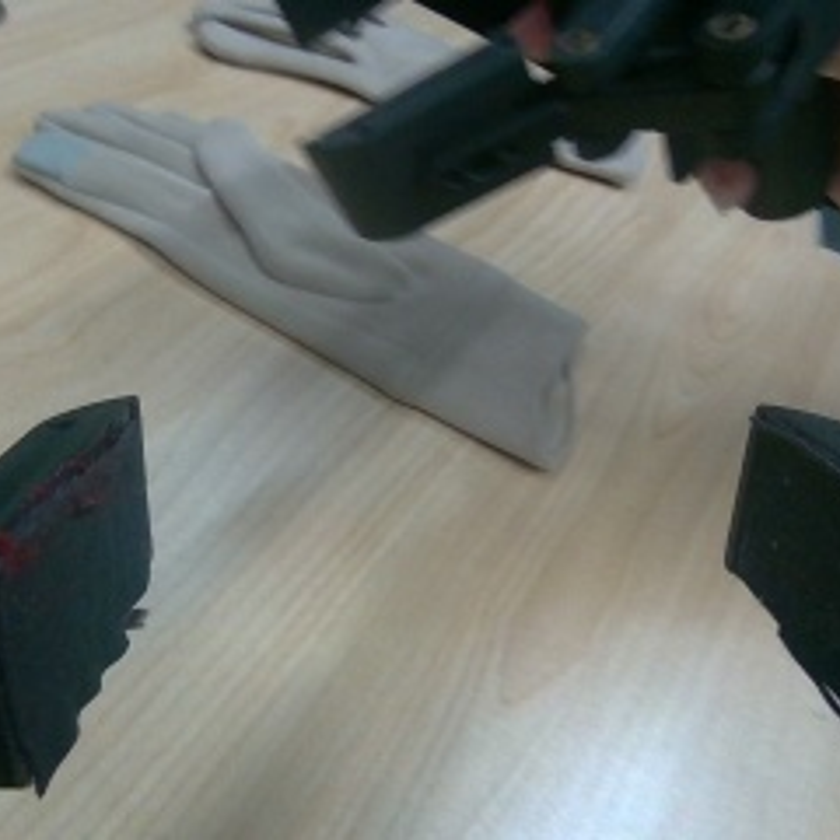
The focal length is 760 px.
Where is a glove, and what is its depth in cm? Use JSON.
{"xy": [400, 306], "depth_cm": 28.6}
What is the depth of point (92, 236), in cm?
28.9
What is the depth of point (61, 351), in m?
0.250
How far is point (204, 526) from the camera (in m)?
0.221
